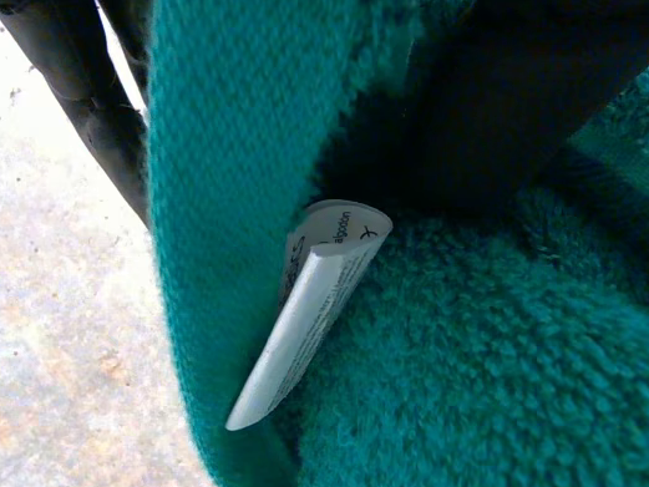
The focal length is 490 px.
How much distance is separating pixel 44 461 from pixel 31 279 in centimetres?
22.4

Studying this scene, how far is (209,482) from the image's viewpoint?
633 mm

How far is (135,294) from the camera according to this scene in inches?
24.36

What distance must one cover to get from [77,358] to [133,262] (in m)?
0.138

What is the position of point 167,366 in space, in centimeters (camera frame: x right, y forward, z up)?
(-20.5, 62.6, -16.2)

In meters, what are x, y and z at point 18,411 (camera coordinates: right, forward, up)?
(-0.373, 0.569, -0.205)

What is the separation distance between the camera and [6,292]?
1.878 feet

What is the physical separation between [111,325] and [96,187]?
0.583 feet

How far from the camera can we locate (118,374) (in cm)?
60.7

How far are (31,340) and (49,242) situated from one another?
4.84 inches

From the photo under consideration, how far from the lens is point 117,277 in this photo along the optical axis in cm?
61.3

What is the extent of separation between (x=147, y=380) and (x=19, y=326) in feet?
0.553

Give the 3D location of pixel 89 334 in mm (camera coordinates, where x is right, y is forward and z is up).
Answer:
(-297, 598, -115)

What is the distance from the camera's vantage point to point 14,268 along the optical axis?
576 mm

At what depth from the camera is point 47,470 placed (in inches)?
22.63

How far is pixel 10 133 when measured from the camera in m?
0.580

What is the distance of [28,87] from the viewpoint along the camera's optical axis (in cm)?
58.7

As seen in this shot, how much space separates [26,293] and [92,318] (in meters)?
0.083
